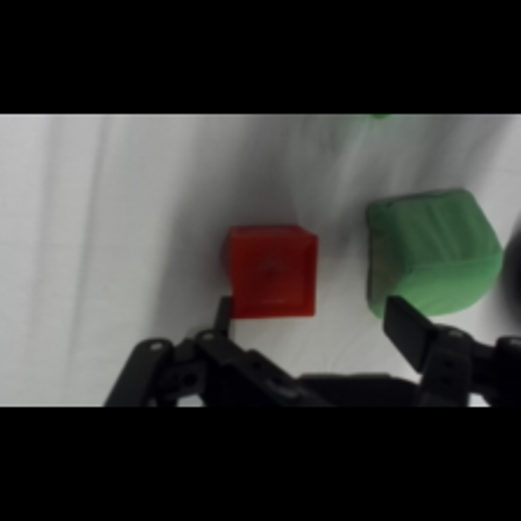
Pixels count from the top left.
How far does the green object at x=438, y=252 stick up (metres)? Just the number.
0.048

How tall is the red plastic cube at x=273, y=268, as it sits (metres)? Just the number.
0.055

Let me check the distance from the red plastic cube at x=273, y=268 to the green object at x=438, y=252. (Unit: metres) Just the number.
0.115

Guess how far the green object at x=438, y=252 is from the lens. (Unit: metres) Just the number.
0.192

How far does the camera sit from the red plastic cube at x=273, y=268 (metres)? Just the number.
0.177

